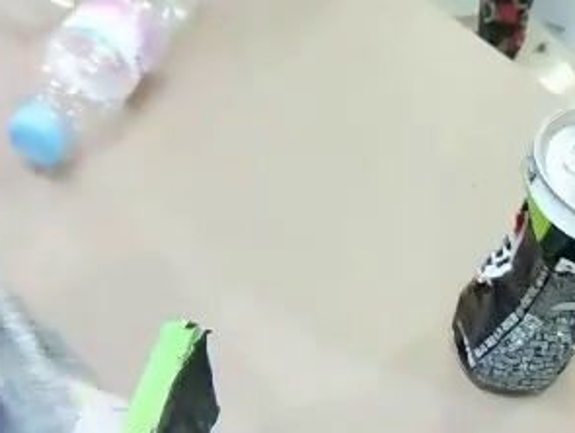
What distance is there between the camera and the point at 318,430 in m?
0.299

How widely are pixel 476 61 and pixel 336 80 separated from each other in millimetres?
92

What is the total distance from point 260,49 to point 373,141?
10.1 cm

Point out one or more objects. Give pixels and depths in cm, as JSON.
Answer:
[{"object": "black can", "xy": [564, 254], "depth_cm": 21.2}]

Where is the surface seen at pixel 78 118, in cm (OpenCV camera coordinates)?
(-12.5, -5.6, 40.8)

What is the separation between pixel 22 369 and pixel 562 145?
0.240 meters

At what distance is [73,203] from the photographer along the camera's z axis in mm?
371

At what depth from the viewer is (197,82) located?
42.0cm

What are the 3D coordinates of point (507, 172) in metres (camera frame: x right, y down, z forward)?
(0.121, -0.023, 0.376)

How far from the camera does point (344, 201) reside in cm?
36.7

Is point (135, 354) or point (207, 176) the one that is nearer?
point (135, 354)

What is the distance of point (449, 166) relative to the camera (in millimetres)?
380

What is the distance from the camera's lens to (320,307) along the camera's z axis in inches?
13.10

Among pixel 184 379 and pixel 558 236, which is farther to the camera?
pixel 558 236

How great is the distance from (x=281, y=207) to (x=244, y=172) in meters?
0.031

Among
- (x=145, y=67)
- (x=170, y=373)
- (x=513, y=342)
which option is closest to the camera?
(x=170, y=373)

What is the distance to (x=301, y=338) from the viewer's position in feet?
1.063

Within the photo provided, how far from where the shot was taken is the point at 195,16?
1.498 feet
